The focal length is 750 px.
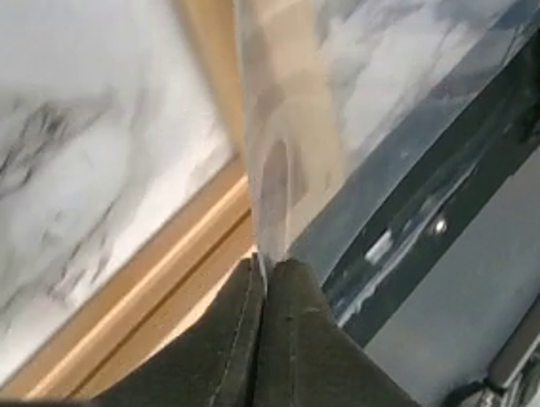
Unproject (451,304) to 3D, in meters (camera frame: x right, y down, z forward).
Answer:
(0.117, 0.065, 0.480)

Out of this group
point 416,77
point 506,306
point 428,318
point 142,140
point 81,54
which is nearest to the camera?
point 81,54

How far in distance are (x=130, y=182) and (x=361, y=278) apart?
0.174 meters

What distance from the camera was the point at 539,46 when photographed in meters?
0.341

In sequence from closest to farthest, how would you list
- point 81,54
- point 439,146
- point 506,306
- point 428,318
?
point 81,54 → point 439,146 → point 428,318 → point 506,306

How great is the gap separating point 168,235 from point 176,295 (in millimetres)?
16

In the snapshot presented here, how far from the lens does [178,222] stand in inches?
7.98

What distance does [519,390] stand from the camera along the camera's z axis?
2.699 ft

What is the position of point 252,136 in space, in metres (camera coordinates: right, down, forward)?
(-0.004, -0.018, 0.197)

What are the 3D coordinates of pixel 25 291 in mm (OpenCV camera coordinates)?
(-56, 20, 175)

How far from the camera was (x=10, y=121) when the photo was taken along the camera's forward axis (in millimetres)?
145

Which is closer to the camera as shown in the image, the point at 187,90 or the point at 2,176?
the point at 2,176

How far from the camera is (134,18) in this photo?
0.153 metres

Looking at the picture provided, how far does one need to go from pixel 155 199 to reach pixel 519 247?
0.414 meters

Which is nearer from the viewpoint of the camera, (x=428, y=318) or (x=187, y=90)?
(x=187, y=90)

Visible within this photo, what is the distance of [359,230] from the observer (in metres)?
0.306

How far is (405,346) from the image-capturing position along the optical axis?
1.476 feet

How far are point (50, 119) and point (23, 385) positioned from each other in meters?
0.075

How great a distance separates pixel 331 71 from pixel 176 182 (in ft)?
0.195

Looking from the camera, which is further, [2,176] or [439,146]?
[439,146]

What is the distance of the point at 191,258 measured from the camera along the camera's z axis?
0.203m

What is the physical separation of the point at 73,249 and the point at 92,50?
0.169 ft

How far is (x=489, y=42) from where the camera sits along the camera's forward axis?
11.81 inches
